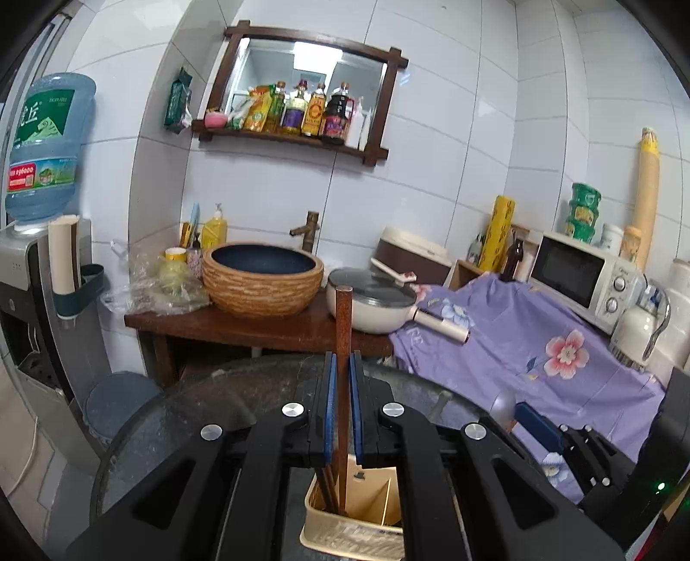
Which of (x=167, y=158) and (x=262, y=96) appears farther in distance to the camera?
(x=262, y=96)

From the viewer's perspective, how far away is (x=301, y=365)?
59.2 centimetres

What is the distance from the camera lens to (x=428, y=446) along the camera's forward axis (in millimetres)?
62

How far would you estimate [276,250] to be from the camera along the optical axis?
953mm

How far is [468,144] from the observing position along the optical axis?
3.371 ft

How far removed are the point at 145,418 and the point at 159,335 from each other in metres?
0.365

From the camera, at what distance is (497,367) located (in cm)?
68.4

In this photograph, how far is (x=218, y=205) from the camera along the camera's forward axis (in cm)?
88.7

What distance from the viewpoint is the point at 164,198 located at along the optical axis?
28.52 inches

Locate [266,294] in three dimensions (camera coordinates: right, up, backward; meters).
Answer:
(-0.199, -0.011, -0.659)

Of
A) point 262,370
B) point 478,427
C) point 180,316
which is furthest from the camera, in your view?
point 180,316

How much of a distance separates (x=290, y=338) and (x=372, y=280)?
0.332 meters

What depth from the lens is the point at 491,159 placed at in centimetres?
107.6

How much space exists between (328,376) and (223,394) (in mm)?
441

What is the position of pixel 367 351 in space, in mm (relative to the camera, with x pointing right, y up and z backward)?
(63, -170, -733)

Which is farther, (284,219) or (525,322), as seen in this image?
(284,219)

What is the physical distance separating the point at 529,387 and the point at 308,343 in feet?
2.180

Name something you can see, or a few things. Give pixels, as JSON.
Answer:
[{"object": "cream utensil caddy", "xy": [345, 531]}, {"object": "mirror shelf", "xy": [301, 86]}]
